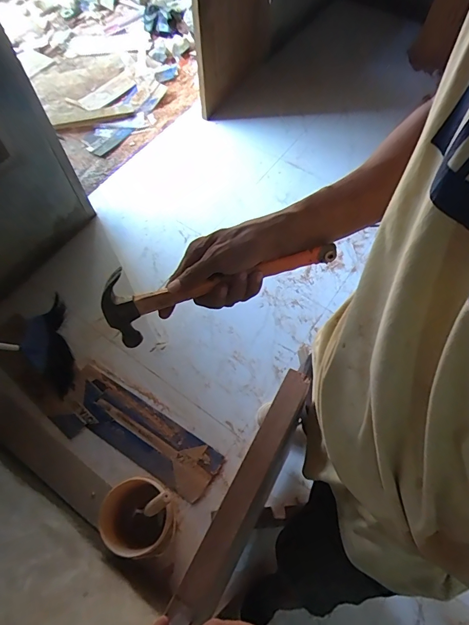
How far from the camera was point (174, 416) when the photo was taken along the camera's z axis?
128.2 centimetres

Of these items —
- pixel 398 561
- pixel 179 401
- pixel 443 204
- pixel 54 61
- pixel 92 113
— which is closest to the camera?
pixel 443 204

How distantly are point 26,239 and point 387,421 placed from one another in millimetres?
1475

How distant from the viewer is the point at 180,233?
1616 mm

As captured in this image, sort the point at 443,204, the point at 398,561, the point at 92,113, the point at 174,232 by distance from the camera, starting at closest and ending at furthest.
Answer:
the point at 443,204, the point at 398,561, the point at 174,232, the point at 92,113

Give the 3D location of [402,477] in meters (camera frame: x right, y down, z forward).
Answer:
(0.149, 0.147, 0.334)

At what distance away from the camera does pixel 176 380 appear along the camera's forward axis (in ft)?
4.387

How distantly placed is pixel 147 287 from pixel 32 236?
1.528ft

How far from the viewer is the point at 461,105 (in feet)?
0.775

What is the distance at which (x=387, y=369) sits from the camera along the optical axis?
0.302 metres

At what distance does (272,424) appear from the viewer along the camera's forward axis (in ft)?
1.611

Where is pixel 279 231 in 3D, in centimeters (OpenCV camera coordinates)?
(4.7, -8.5, 39.2)

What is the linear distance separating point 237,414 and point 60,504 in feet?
1.924

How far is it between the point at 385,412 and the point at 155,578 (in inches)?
42.21

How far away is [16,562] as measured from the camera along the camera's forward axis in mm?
681

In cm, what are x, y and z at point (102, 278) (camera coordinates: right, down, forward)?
(-55.0, -14.0, 156.9)

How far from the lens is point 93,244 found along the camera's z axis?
64.28 inches

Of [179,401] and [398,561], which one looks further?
[179,401]

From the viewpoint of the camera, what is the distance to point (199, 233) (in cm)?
161.7

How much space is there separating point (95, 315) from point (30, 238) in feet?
1.237

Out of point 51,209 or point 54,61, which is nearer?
point 51,209

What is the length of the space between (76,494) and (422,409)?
1228 millimetres

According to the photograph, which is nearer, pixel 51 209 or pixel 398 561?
pixel 398 561
